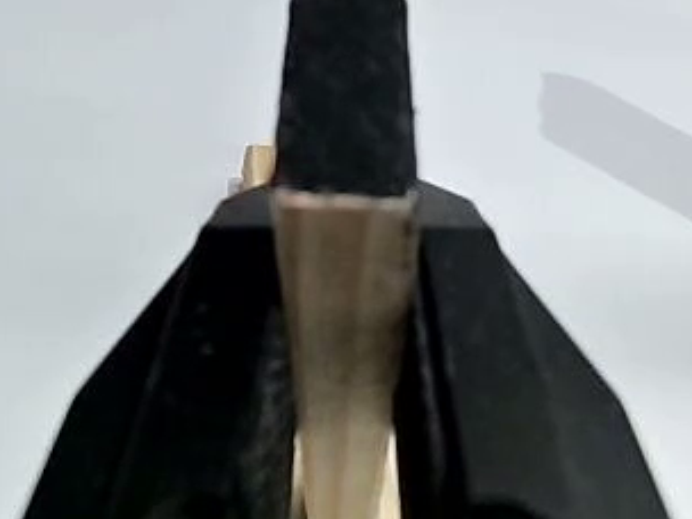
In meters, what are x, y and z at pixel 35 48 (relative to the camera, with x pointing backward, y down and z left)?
(-0.251, -0.079, 0.116)

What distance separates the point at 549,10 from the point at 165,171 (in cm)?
19.0

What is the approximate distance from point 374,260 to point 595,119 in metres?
0.229

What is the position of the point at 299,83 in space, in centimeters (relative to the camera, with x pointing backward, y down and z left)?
(-6.4, -1.7, 0.4)

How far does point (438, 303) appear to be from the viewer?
2.69 inches

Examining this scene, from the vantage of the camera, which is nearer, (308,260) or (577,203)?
(308,260)

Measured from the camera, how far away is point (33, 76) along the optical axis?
24.4 centimetres

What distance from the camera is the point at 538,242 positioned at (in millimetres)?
228

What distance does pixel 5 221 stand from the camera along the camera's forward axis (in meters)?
0.209

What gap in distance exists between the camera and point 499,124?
25.7 centimetres

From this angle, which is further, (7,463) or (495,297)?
(7,463)

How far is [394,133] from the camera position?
61mm

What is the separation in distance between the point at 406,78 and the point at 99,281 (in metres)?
0.159

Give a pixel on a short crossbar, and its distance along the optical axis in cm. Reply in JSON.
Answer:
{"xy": [342, 365], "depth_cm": 7.6}

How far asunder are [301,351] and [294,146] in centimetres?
2.4

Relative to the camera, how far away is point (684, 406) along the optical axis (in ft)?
0.661

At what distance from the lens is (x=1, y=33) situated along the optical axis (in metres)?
0.253
